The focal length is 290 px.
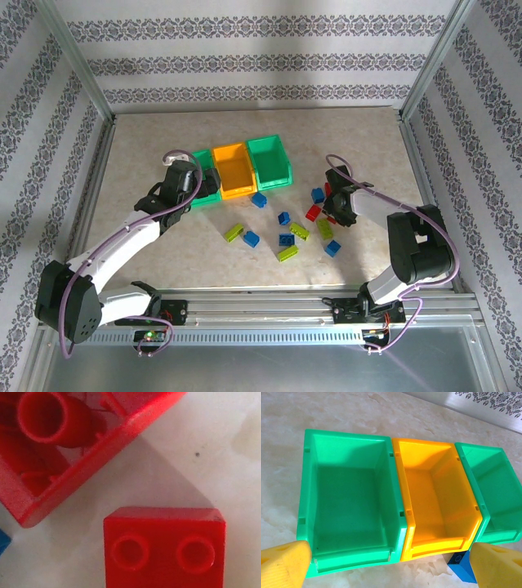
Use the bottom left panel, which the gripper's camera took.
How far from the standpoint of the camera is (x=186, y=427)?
0.285 ft

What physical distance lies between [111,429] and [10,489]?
32mm

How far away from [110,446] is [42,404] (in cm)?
2.0

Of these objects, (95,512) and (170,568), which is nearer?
(170,568)

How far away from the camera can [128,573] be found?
7.2 cm

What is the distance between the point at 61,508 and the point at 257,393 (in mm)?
71

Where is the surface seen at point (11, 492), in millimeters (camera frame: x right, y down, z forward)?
(-31, 1, 78)

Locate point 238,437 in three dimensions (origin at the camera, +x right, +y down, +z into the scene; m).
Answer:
(0.032, -0.016, 0.084)

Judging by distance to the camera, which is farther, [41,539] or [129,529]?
[41,539]

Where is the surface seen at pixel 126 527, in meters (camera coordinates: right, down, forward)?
(-0.001, 0.009, 0.071)

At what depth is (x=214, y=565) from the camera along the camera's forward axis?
6.7 cm

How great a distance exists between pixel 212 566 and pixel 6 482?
0.187ft

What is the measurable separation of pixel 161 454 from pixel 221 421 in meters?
0.020

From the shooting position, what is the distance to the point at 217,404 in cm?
8.4

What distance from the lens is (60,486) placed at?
0.074 m

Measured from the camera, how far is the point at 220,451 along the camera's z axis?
8.5cm

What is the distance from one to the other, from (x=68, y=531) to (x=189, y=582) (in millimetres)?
48

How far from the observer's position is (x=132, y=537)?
69 millimetres

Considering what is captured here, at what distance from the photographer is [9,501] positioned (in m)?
0.079

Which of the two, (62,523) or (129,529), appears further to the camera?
(62,523)

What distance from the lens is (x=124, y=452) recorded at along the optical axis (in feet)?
0.302
